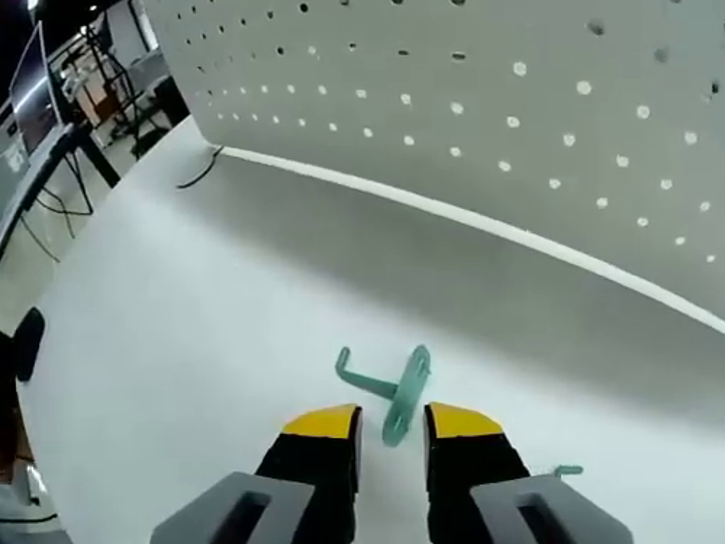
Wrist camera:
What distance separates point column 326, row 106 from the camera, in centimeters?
It's about 16.0 cm away.

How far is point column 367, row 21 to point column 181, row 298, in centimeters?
That's roughly 19.9 cm.

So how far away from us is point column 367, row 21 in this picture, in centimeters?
Depth: 10.1 cm.

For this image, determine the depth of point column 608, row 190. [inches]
Estimated at 4.0 in.

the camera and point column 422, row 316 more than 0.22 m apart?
No.

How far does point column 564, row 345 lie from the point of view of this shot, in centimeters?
Maybe 12.5 cm.

